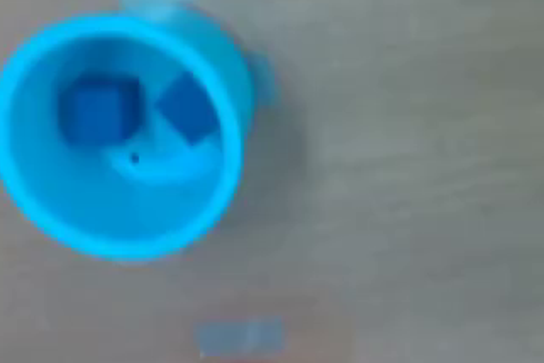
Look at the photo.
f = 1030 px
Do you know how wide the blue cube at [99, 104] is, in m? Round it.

Approximately 0.03 m.

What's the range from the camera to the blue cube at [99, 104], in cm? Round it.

Estimated at 45 cm.

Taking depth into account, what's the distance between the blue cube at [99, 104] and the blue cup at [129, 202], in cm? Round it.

Roughly 5 cm in a straight line.

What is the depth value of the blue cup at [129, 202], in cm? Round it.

About 46 cm.

